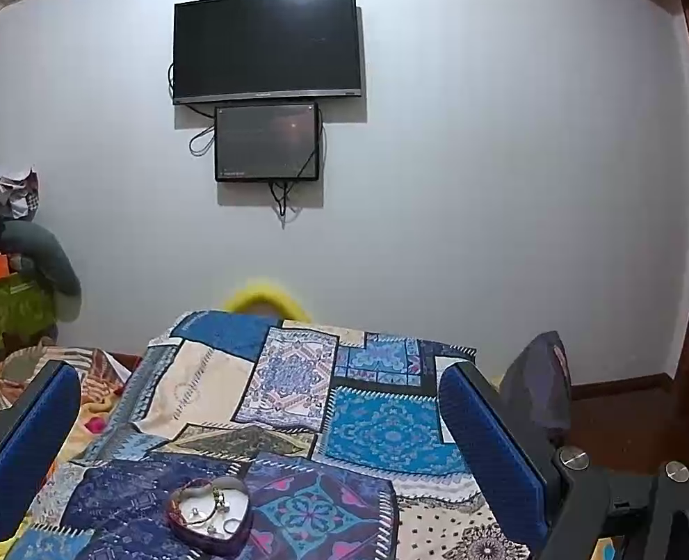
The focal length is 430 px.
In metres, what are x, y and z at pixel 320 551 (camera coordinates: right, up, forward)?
(-0.011, -0.303, 0.412)

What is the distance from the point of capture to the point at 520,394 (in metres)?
1.540

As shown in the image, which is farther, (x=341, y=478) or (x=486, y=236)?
(x=486, y=236)

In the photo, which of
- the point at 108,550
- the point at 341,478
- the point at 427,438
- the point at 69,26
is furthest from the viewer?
the point at 69,26

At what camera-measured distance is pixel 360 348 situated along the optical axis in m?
1.006

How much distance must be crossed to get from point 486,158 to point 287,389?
1199mm

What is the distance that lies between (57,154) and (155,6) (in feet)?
2.667

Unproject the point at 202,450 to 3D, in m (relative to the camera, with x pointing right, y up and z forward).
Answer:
(-0.194, -0.250, 0.563)

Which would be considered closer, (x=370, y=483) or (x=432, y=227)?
(x=370, y=483)

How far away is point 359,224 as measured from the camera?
64.51 inches

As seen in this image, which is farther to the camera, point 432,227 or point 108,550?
point 432,227

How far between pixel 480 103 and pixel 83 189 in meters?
1.718

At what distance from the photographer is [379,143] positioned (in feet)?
5.148

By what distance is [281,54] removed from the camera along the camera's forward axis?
4.685ft

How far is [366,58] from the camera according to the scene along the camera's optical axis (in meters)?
1.496

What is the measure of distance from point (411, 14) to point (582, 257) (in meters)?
1.215

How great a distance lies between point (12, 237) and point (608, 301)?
258.0 centimetres

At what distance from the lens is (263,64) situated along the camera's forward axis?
1.434 meters

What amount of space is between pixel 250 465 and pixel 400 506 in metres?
0.207

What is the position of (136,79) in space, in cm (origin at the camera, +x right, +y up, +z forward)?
(-84.2, 84.1, 150.1)

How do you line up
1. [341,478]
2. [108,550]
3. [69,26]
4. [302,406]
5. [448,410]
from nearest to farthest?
[448,410]
[108,550]
[341,478]
[302,406]
[69,26]

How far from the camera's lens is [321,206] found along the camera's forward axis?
162.4 cm

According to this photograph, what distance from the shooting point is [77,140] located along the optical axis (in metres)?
1.553
